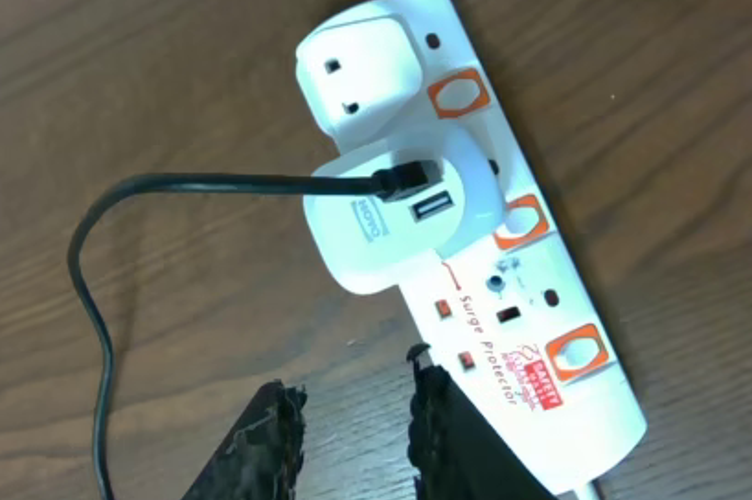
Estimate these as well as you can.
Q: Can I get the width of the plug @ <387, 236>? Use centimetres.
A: ~4.7 centimetres
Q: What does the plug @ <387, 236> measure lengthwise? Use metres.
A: ~0.066 metres
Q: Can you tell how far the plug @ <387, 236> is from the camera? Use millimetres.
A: ~207 millimetres
